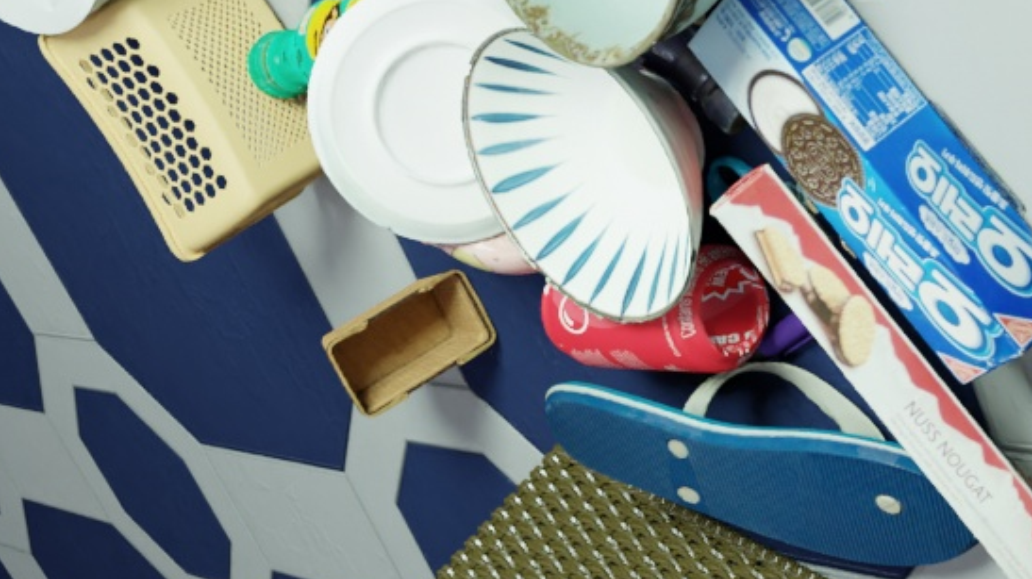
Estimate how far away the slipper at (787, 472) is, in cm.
105.0
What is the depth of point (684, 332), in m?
0.999
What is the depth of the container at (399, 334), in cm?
124.2
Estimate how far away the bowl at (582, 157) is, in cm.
96.3
